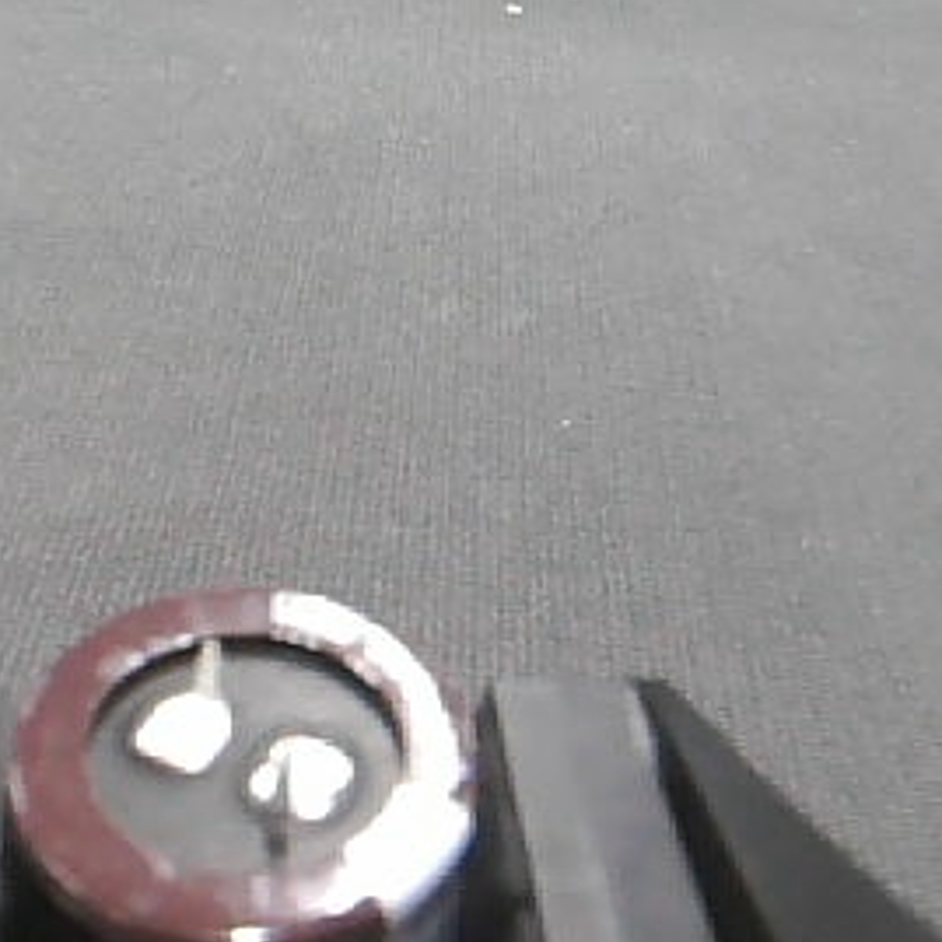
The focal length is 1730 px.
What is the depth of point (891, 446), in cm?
38.3
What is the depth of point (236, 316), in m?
0.42
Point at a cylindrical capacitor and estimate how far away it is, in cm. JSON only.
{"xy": [236, 775], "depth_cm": 10.2}
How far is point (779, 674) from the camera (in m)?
0.32
